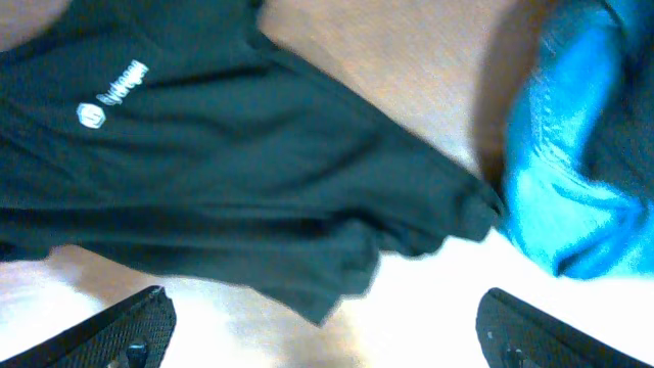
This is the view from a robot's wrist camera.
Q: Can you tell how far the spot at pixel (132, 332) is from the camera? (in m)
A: The depth is 0.077 metres.
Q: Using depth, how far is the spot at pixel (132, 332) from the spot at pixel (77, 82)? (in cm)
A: Straight line: 37.6 centimetres.
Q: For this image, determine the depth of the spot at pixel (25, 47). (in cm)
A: I'd say 34.8 centimetres.
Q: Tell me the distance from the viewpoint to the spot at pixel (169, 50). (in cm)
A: Roughly 34.0 centimetres.
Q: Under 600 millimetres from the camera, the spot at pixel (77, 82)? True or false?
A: true
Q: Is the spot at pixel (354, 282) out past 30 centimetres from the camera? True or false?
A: true
